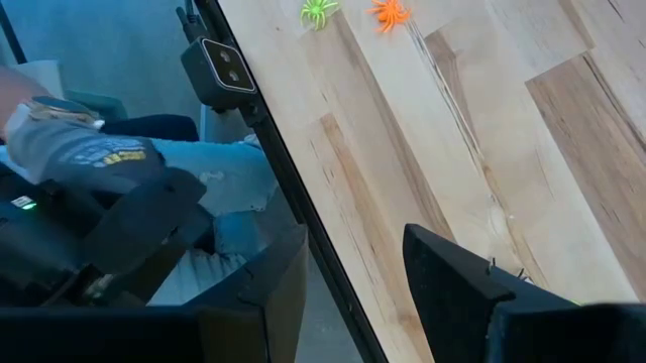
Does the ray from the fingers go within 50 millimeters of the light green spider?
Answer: no
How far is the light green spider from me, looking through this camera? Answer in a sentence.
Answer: From where the picture was taken, the light green spider is about 270 millimeters away.
